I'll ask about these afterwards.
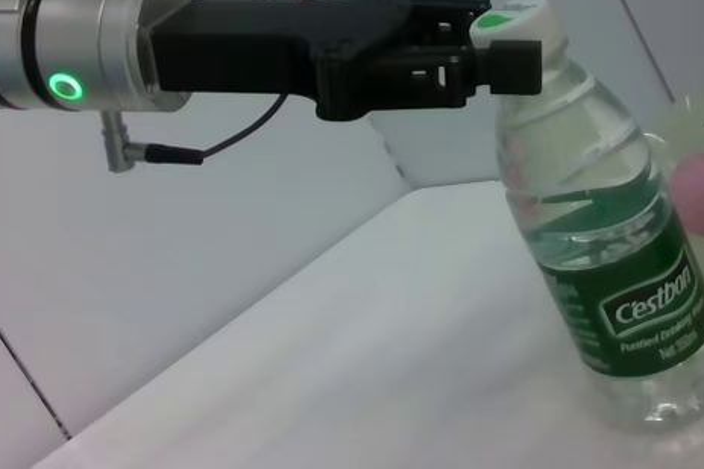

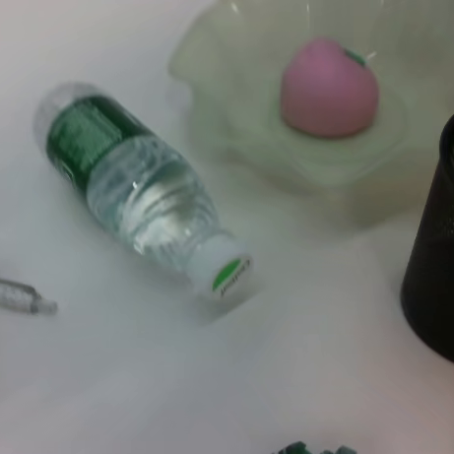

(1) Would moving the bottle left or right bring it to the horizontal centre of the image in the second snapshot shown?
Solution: Right.
